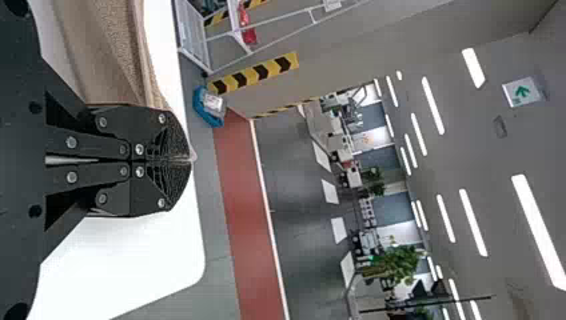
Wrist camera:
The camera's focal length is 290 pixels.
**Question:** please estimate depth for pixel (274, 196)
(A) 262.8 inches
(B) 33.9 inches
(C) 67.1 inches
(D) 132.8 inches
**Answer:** (D) 132.8 inches

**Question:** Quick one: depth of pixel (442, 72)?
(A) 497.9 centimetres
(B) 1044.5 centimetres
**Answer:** (A) 497.9 centimetres

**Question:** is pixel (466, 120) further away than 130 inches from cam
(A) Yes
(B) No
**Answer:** (A) Yes

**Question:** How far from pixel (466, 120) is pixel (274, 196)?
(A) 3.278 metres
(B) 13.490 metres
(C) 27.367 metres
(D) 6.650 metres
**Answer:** (A) 3.278 metres

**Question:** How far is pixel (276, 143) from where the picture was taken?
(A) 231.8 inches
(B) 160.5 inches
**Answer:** (B) 160.5 inches

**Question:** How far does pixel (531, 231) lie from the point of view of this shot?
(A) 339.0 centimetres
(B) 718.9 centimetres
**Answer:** (A) 339.0 centimetres

